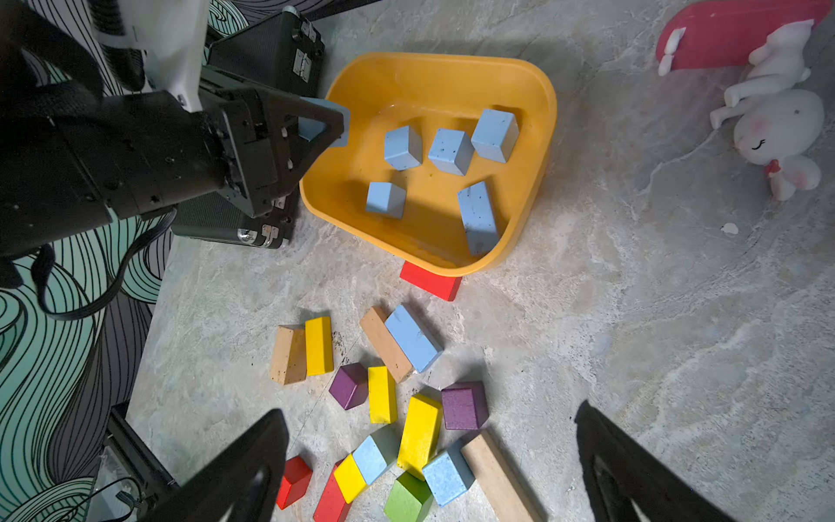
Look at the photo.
Measured from the gripper's fingertips, the farther of the blue cube at (450,153) and the yellow cube at (424,414) is the blue cube.
Direction to move the gripper sideways, away from the green cube at (410,497): right.
To avoid the red block at (439,285), the gripper should sidestep left.
